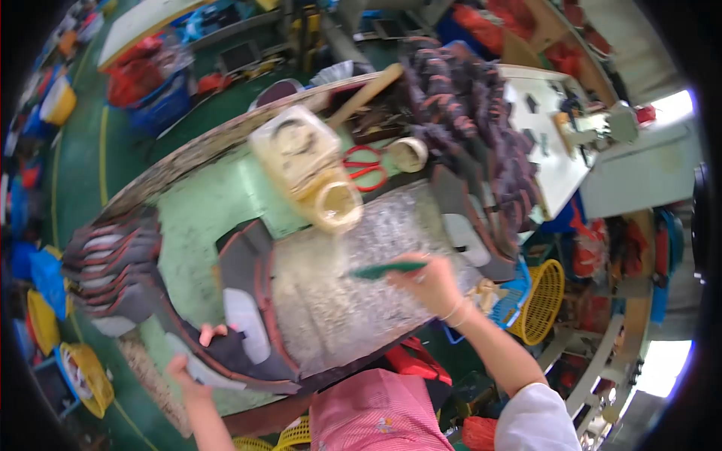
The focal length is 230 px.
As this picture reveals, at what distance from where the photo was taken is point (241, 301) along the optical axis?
333 mm

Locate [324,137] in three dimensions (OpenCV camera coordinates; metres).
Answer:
(-0.042, -0.127, 0.330)

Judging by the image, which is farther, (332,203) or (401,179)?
(401,179)

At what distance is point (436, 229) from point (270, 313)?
35.5 cm

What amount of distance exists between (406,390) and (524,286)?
0.593m

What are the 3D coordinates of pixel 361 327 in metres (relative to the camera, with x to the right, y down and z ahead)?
(0.016, 0.195, 0.408)

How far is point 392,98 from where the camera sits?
1.584 ft

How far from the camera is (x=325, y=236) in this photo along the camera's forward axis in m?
0.408

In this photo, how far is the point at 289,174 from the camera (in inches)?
12.59

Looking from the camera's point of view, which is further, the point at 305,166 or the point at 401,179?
the point at 401,179

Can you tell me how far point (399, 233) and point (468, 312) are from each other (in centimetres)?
20.4

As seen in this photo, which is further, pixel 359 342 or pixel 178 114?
pixel 178 114

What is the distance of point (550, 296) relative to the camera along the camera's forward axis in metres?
1.248

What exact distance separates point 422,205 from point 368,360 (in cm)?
33.4

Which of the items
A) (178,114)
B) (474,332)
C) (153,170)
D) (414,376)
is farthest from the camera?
(178,114)

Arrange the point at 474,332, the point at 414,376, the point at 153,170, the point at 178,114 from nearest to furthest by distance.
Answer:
the point at 474,332
the point at 153,170
the point at 414,376
the point at 178,114

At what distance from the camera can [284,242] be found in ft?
1.287

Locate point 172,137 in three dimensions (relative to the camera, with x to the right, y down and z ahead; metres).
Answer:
(-1.070, -0.509, 1.001)

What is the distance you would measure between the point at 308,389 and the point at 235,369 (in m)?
0.213

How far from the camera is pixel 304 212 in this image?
1.328 feet

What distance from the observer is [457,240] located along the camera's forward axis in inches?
17.43

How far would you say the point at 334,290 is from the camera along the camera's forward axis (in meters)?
0.404

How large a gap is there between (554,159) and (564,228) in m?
1.445
